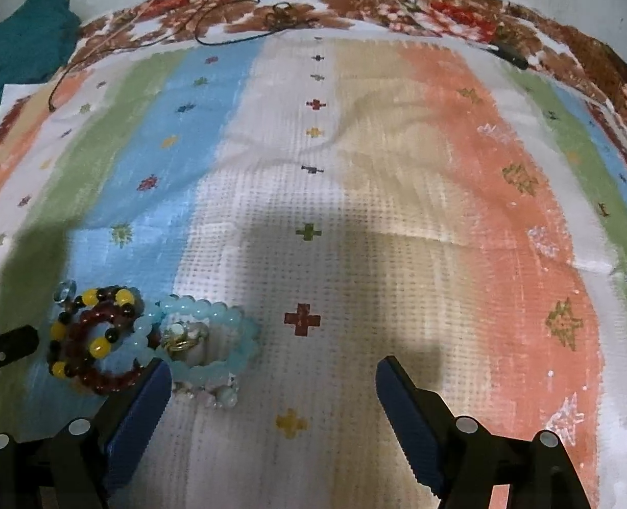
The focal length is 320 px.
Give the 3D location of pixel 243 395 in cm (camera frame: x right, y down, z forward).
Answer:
(-3.6, 7.6, 15.3)

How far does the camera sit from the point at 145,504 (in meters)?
0.116

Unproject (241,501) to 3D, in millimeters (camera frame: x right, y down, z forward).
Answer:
(-34, 127, 122)

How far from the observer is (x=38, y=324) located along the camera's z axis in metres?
0.171

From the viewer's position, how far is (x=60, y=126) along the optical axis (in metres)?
0.322

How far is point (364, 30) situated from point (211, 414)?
568mm

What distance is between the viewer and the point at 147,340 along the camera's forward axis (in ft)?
0.527

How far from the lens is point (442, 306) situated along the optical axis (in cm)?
17.9

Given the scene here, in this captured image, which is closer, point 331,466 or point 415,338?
point 331,466

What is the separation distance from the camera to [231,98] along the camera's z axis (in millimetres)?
307

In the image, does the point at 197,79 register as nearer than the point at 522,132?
No

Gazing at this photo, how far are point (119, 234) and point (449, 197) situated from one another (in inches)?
10.19

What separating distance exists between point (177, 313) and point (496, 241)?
0.740ft

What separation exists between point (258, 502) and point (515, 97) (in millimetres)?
518

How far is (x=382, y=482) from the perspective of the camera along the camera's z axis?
0.127m

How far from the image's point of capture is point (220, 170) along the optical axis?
24.2cm

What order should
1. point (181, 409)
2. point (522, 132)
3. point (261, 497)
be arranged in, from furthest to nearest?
point (522, 132), point (181, 409), point (261, 497)

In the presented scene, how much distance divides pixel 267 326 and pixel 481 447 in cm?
13.3

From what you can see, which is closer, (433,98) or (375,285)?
(375,285)

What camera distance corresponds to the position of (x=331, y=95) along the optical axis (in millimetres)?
305

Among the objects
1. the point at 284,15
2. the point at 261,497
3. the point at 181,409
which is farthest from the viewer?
the point at 284,15

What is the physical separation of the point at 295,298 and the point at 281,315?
0.53 inches

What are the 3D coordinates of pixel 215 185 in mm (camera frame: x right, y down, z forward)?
(-75, -55, 232)
